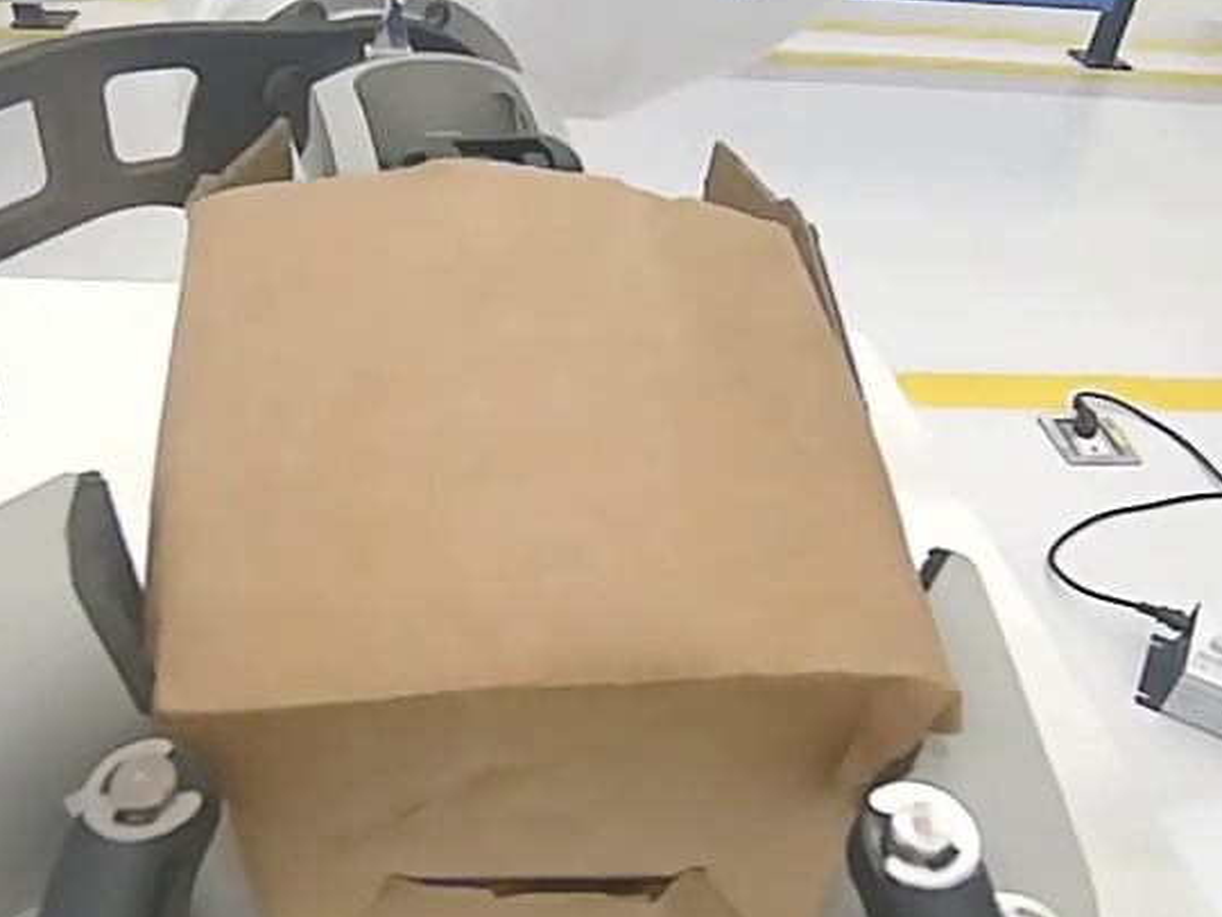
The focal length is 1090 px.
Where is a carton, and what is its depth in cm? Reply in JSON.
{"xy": [517, 370], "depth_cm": 12.0}
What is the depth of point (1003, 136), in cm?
255.0
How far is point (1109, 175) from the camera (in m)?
2.411
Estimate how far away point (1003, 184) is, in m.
2.341
